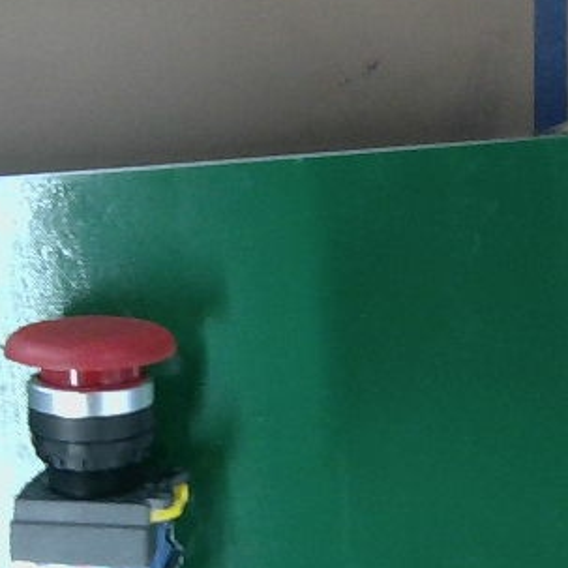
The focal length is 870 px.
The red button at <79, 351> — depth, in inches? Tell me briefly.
In camera coordinates, the red button at <79, 351> has a depth of 7.7 in.
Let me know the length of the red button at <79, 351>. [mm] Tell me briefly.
The physical length of the red button at <79, 351> comes to roughly 39 mm.
